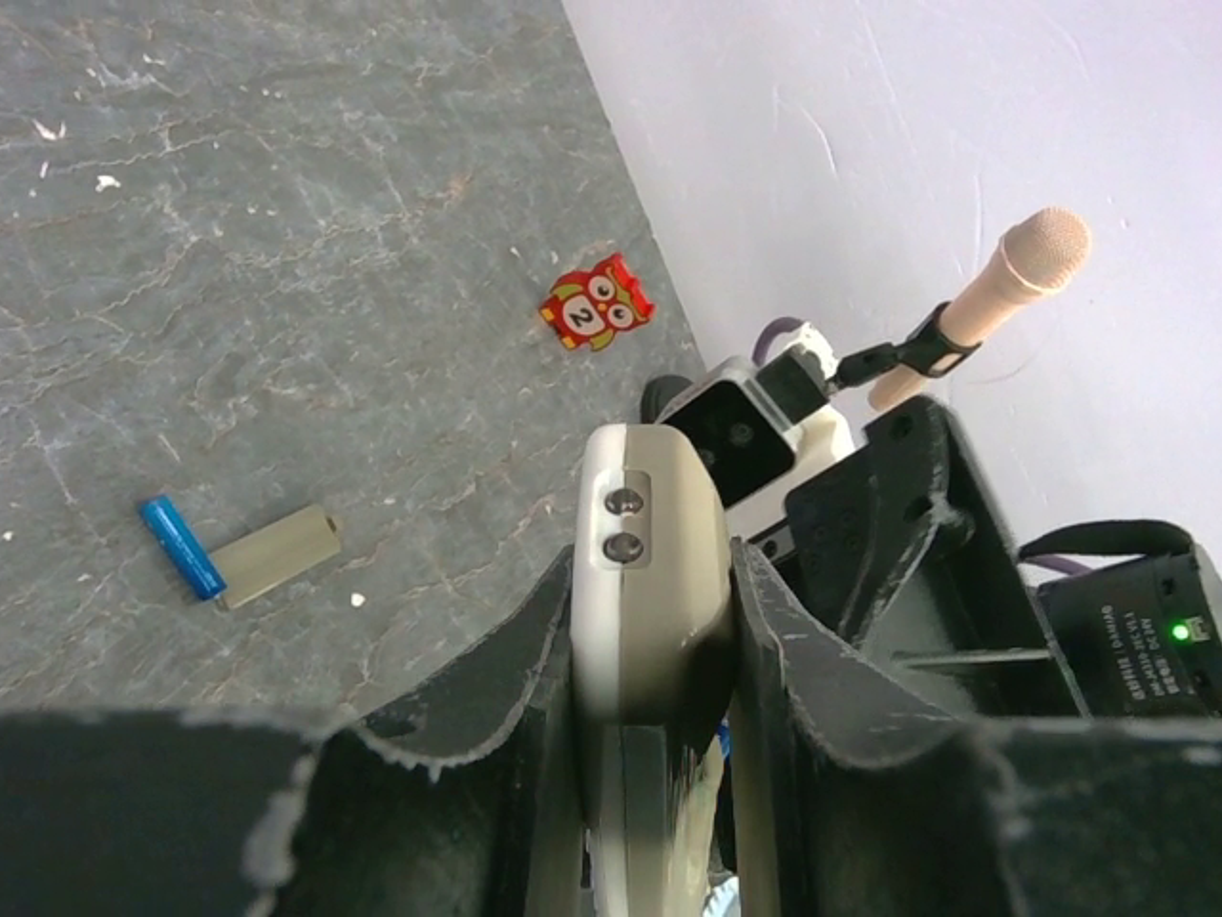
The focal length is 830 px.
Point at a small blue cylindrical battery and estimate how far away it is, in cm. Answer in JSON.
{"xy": [163, 520], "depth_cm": 30.5}
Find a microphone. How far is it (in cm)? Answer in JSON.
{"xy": [1045, 247], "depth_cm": 48.6}
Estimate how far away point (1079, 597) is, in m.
0.268
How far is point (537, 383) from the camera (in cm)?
54.7
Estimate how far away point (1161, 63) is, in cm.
63.6
